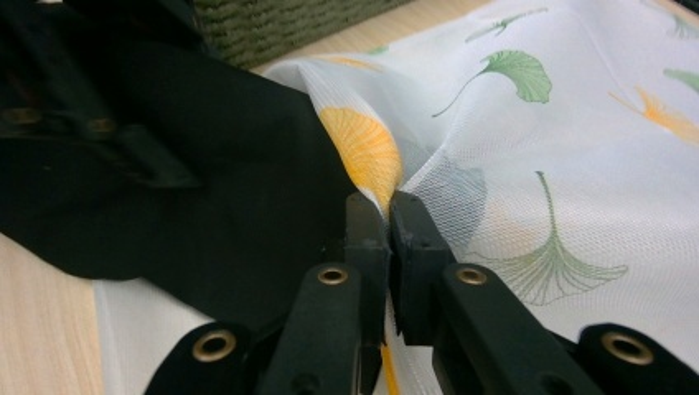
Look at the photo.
depth reading for the point at (401, 203)	11.3 centimetres
the point at (538, 306) camera depth	17.8 centimetres
the point at (246, 101)–the point at (343, 272) distance	14.0 centimetres
camera range to the point at (33, 79)	11.4 centimetres
